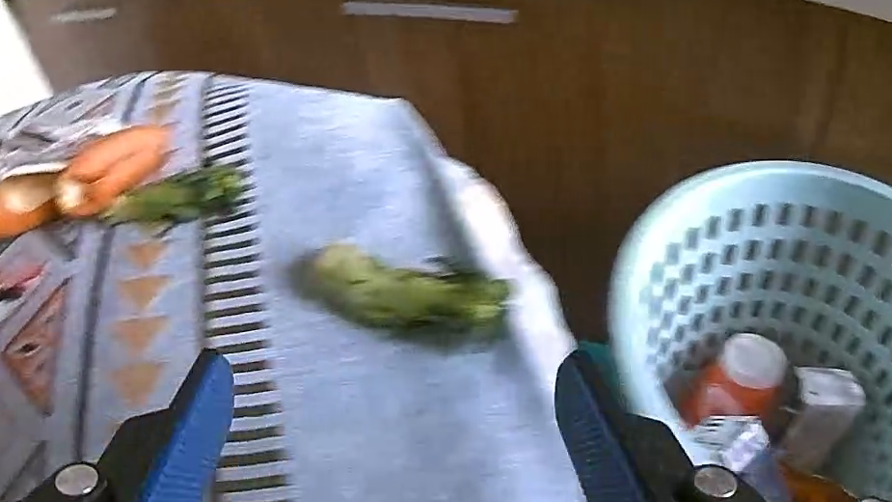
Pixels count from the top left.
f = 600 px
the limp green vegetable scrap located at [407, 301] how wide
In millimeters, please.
29 millimetres.
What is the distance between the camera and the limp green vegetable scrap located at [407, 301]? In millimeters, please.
226 millimetres.
